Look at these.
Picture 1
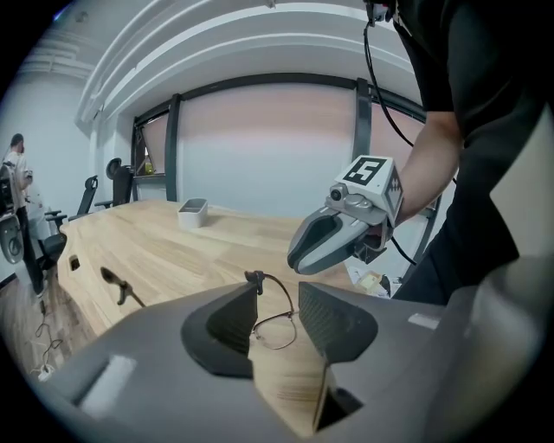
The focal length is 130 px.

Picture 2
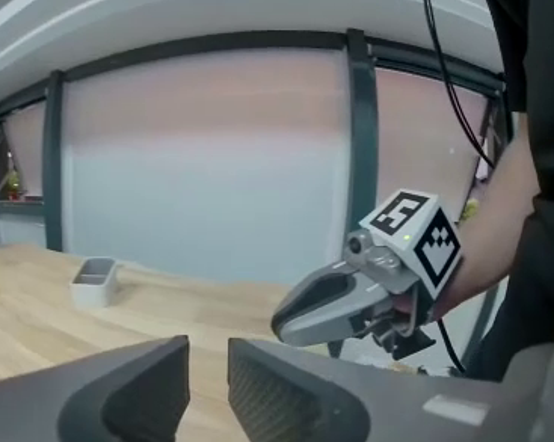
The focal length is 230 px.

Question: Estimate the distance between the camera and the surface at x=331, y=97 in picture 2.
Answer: 1039mm.

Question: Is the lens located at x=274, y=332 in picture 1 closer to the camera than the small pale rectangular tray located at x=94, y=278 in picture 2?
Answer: Yep.

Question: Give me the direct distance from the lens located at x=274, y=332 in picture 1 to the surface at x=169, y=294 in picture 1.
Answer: 196mm.

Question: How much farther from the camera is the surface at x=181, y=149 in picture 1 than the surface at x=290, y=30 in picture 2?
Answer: 156mm.

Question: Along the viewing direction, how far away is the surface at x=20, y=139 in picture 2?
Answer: 1019mm.

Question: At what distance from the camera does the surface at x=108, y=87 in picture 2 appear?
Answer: 988mm.

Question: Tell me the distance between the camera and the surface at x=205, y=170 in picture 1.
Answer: 1132mm.

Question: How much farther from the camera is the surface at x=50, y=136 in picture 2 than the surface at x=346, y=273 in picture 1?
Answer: 617mm.

